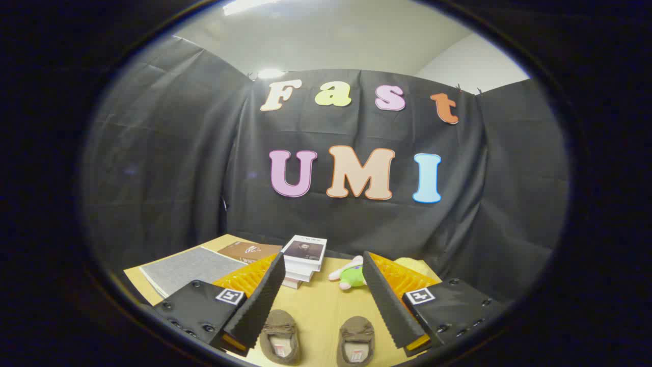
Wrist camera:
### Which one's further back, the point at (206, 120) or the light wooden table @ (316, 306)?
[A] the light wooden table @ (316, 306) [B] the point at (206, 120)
[B]

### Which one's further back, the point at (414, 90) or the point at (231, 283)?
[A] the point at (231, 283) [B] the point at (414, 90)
[B]

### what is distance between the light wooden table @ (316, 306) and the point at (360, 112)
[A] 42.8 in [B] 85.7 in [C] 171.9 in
[A]

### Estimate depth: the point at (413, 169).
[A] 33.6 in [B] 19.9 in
[A]

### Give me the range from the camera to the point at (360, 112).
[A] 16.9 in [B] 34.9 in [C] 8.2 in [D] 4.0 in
[B]

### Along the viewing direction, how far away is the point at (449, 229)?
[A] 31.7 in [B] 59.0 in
[A]

